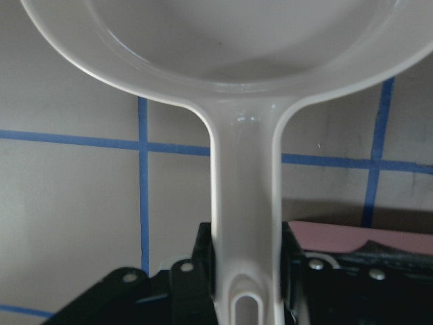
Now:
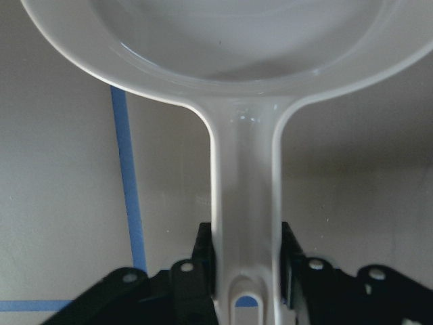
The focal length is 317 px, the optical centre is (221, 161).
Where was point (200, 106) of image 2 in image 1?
moved
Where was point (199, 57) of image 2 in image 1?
out of view
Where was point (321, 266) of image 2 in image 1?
on the gripper
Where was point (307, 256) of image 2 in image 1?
on the gripper
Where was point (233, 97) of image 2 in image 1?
moved
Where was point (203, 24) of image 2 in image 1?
out of view
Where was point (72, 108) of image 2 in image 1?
out of view
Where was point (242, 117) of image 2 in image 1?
moved
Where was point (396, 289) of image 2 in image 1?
on the gripper
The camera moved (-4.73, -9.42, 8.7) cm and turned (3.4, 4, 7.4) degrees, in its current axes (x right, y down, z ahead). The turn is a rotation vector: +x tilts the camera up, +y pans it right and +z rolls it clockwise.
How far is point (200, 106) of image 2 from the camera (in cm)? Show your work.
In image 1: it moved, so can't triangulate
Depth ~ 14.2 cm
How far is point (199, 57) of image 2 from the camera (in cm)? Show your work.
In image 1: out of view, so can't triangulate
Depth ~ 19.2 cm
